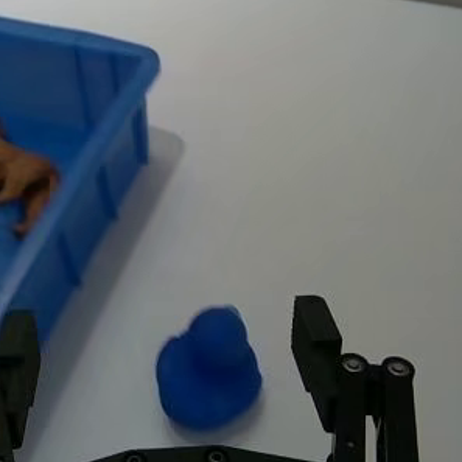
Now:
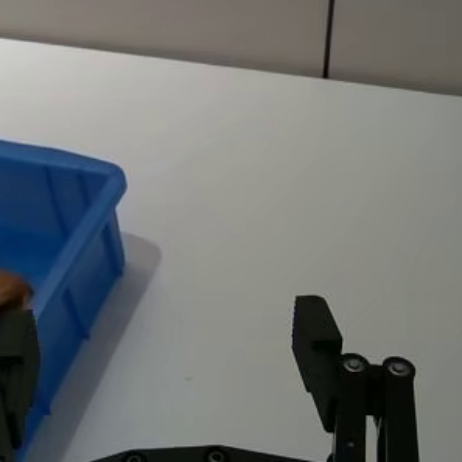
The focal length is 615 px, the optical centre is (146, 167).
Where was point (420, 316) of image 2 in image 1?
[439, 209]
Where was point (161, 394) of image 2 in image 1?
[188, 271]
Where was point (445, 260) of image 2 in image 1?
out of view
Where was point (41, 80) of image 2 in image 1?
out of view
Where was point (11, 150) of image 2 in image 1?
[40, 31]
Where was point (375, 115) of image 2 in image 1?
[395, 26]
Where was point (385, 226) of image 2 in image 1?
[404, 127]
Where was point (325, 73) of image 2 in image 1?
out of view
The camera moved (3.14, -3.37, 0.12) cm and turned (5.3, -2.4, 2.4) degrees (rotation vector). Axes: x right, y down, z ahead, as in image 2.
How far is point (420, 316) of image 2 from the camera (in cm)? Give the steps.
Same point in image 1: (439, 209)
Lens distortion: small
Corrected for the turn = (439, 209) rotated by (-5.3, 2.4, -2.4) degrees = (477, 255)
Shift in y = 255 - 316 = -61 px
Pixels from centre = 255 - 167 = 88 px
Depth = (focal length * move down - pixels from centre * move ahead) / shift = (615 * (-3.37) - 88 * 0.12) / (-61) = (-2072.55 - 10.56) / (-61) = -2083.11 / (-61) = 34.1 cm
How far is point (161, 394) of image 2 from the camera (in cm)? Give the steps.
Same point in image 1: (188, 271)
Lens distortion: small
Corrected for the turn = (188, 271) rotated by (-5.3, 2.4, -2.4) degrees = (221, 329)
Shift in y = 329 - 394 = -65 px
Pixels from centre = 329 - 167 = 162 px
Depth = (focal length * move down - pixels from centre * move ahead) / shift = (615 * (-3.37) - 162 * 0.12) / (-65) = (-2072.55 - 19.44) / (-65) = -2091.99 / (-65) = 32.2 cm
